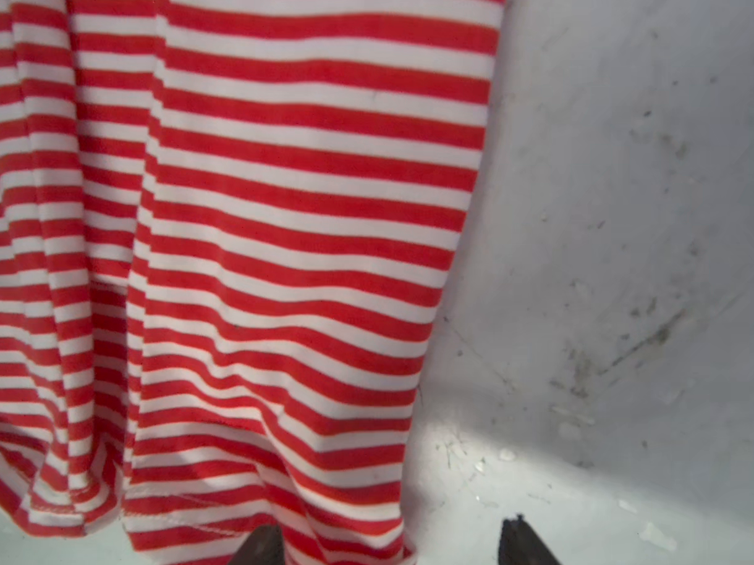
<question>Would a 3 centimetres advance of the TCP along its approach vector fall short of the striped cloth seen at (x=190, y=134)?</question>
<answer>Yes.</answer>
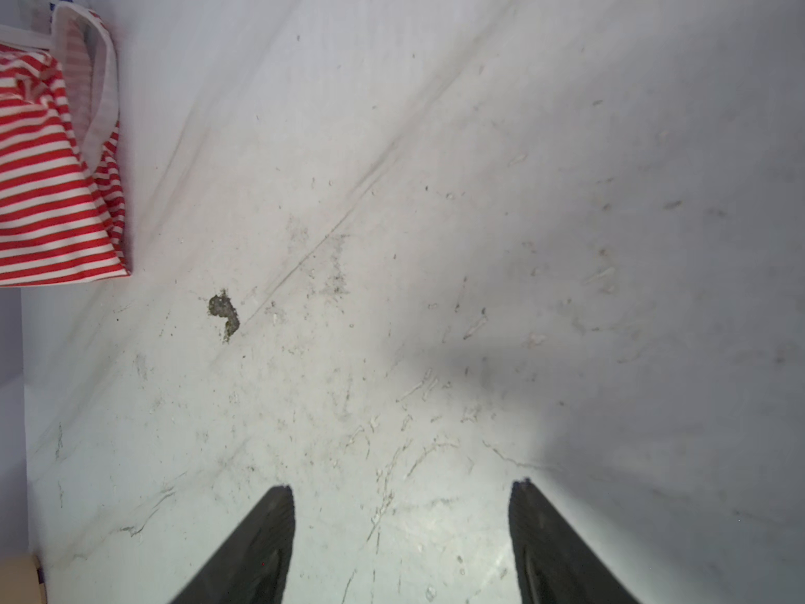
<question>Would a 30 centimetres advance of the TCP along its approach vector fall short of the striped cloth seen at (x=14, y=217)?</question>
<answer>No.</answer>
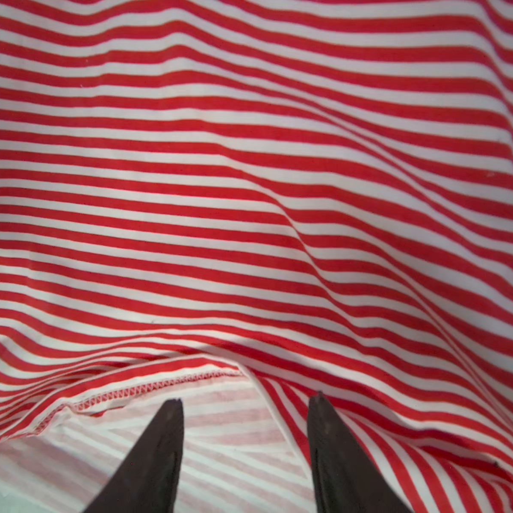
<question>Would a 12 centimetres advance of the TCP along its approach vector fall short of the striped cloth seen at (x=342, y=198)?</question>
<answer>No.</answer>
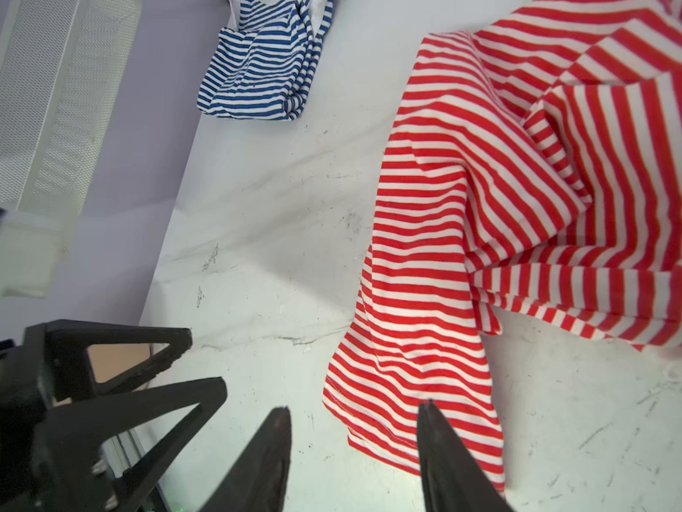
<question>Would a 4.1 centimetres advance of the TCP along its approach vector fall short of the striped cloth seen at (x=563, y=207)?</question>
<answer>Yes.</answer>
